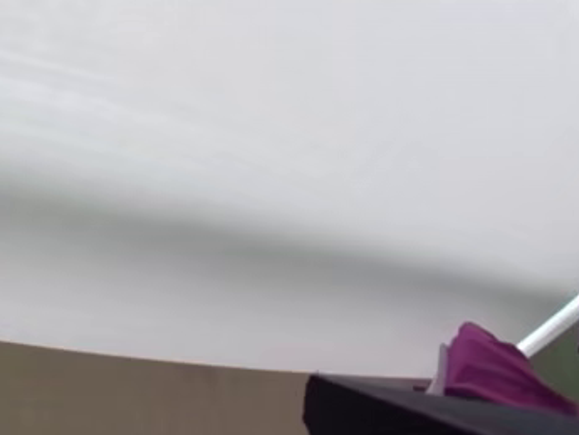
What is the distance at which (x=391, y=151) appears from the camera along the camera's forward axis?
22.18 inches

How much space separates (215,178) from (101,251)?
132 mm

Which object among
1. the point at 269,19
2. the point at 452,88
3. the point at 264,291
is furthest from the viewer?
the point at 264,291

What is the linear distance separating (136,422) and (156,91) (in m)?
0.31

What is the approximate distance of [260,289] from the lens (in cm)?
66.0

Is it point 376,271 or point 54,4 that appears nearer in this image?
point 54,4

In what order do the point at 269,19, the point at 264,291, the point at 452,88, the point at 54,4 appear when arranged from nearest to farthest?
the point at 54,4 → the point at 269,19 → the point at 452,88 → the point at 264,291

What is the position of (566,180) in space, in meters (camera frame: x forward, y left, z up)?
(0.715, -0.377, 0.051)

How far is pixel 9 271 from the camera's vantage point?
505 mm

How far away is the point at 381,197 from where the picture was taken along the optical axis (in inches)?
24.06

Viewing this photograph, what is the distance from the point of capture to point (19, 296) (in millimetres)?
534

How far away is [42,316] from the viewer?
0.57 metres

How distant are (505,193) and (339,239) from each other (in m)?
0.23

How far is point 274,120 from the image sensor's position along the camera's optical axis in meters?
0.49

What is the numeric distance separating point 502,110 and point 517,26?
103 mm

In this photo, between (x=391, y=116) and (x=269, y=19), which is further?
(x=391, y=116)

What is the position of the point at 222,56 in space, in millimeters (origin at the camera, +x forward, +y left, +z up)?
(421, 47, 121)

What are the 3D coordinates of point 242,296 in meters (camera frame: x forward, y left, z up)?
(0.656, 0.053, -0.089)

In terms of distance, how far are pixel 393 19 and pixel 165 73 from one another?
0.19 meters

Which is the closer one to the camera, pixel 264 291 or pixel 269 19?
pixel 269 19

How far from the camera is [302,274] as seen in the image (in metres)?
0.67

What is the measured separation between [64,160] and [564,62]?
1.644 ft

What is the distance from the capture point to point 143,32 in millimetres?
383
